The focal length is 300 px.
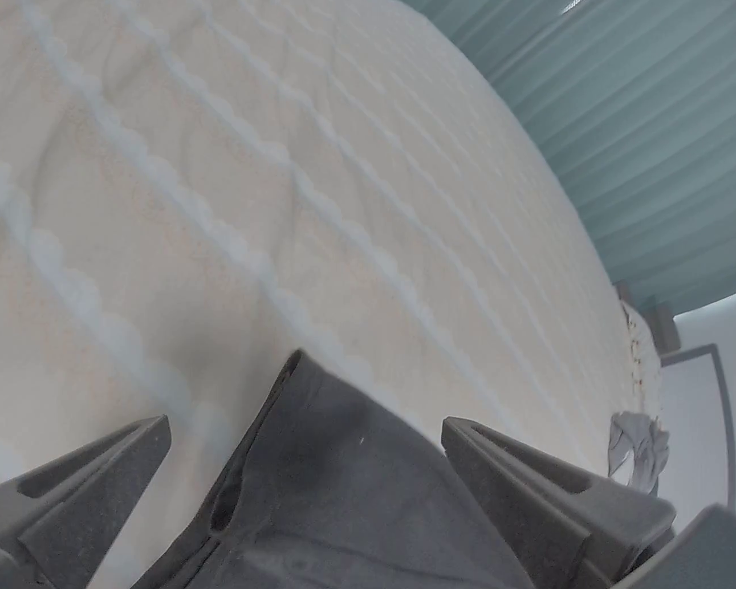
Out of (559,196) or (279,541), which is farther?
(559,196)

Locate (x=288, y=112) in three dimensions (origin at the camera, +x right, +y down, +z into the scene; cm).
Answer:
(-6.0, -15.2, 21.3)

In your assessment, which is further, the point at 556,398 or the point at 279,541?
the point at 556,398

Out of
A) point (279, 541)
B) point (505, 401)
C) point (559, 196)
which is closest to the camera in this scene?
point (279, 541)

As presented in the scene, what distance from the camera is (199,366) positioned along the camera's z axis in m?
0.12

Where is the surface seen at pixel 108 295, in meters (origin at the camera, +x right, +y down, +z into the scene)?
(-0.115, 0.002, 0.100)

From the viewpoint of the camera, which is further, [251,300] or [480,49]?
[480,49]

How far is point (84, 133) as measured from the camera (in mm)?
104

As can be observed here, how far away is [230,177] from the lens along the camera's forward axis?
0.16m

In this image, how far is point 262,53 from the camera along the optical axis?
0.722ft

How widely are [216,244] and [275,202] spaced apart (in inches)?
2.02

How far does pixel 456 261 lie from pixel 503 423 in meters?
0.16

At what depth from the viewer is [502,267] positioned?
14.16 inches

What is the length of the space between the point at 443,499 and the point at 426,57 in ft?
2.44

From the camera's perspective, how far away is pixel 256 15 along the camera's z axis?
0.767ft

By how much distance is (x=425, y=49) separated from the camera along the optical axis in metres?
0.57

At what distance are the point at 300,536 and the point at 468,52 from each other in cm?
163.7

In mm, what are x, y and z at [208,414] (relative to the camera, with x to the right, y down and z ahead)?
(-70, 56, 117)

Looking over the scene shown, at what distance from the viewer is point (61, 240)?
8.9 cm

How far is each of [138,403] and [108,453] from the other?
0.193 ft

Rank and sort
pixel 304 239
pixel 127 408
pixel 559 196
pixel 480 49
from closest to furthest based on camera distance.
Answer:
pixel 127 408
pixel 304 239
pixel 559 196
pixel 480 49

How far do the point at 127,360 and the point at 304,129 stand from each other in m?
0.21

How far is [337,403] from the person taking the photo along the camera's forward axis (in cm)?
15.8
